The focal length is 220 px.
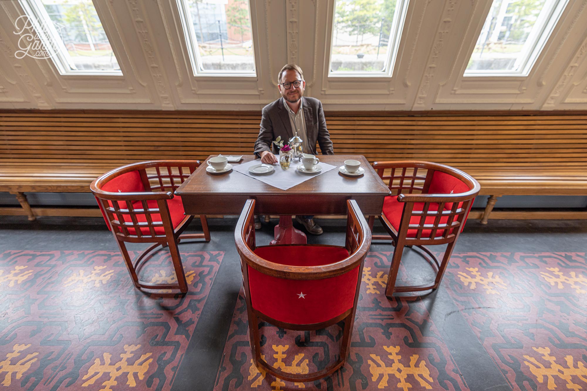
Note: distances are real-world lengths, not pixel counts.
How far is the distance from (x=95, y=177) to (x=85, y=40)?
1.70m

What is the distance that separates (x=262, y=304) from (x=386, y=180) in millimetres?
1861

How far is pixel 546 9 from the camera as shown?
246 centimetres

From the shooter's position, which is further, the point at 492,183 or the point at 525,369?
the point at 492,183

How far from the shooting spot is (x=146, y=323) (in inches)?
67.6

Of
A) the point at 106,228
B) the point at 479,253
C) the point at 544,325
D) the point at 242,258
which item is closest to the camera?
the point at 242,258

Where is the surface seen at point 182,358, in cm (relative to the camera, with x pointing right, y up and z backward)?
(-74, -109, -149)

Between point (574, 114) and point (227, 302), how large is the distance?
492 cm

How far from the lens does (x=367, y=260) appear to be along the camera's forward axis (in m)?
2.32

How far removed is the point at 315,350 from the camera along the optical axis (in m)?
1.53

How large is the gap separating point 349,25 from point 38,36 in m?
3.66

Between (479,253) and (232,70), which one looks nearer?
(479,253)

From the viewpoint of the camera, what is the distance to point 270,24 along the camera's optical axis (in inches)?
97.8

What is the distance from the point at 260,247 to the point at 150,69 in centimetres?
279

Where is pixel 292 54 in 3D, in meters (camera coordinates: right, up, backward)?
(-0.02, 1.68, -2.66)

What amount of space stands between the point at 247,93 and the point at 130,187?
6.06 feet

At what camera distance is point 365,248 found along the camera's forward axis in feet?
3.34

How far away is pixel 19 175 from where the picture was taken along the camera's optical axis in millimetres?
2803

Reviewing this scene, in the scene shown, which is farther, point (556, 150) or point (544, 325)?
point (556, 150)

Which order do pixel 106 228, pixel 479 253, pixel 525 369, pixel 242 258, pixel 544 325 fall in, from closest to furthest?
pixel 242 258 < pixel 525 369 < pixel 544 325 < pixel 479 253 < pixel 106 228

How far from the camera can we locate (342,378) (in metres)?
1.39

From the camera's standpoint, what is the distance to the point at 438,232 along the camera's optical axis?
1.75 metres

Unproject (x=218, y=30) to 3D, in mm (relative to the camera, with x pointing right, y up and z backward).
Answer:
(-913, 2016, -2721)
